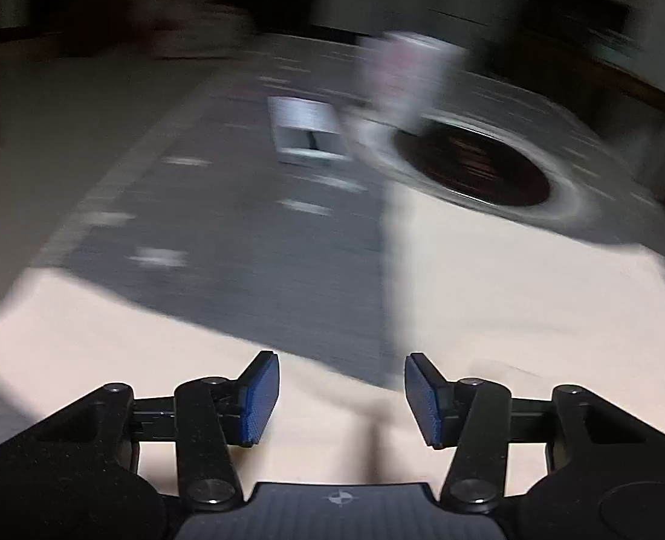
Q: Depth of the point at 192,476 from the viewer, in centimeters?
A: 6.6 cm.
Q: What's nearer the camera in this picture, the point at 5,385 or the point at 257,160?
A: The point at 5,385.
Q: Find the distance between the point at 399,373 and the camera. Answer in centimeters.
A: 23.4 cm.
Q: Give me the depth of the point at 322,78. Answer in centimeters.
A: 66.8 cm.
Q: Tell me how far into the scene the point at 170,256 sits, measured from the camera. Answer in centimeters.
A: 27.7 cm.
